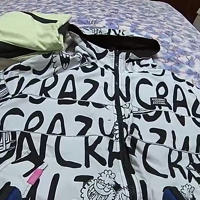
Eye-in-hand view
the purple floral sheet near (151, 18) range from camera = 101 centimeters
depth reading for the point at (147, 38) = 63 centimeters
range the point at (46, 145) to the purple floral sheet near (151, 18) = 98 centimeters
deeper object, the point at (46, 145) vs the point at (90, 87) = the point at (90, 87)
